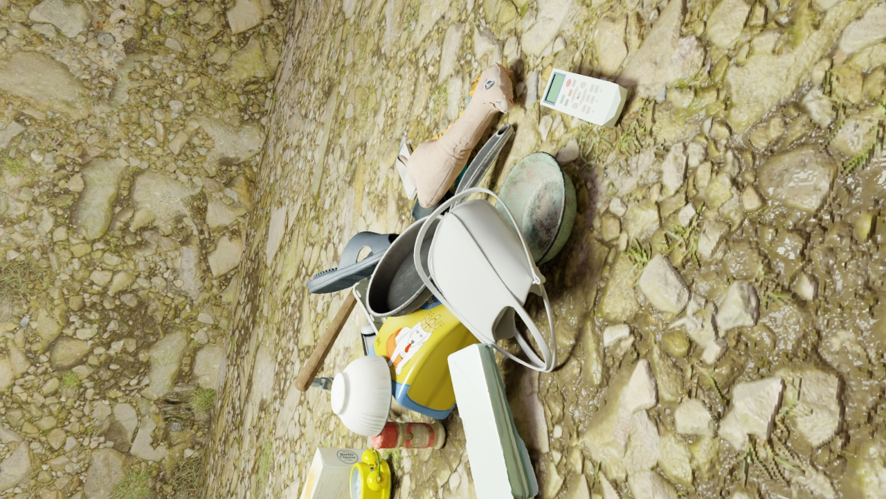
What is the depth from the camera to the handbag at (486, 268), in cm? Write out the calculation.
Edges: (460, 192), (550, 371)
Physical span across the line of sight ≈ 24.7 cm
Span in the image = √((550 - 460)² + (371 - 192)²) = 200 px
Focal length ≈ 640 px
Depth = focal length · physical span / span in the image = 640 · 24.7 / 200 = 79.0 cm
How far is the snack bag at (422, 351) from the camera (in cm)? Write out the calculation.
Edges: (438, 302), (401, 405)
Physical span across the line of sight ≈ 16.7 cm
Span in the image = √((438 - 401)² + (405 - 302)²) = 109 px
Depth = focal length · physical span / span in the image = 640 · 16.7 / 109 = 98.1 cm
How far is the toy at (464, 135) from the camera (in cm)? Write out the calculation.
Edges: (508, 70), (415, 191)
Physical span across the line of sight ≈ 24.7 cm
Span in the image = √((508 - 415)² + (191 - 70)²) = 153 px
Depth = focal length · physical span / span in the image = 640 · 24.7 / 153 = 103.3 cm
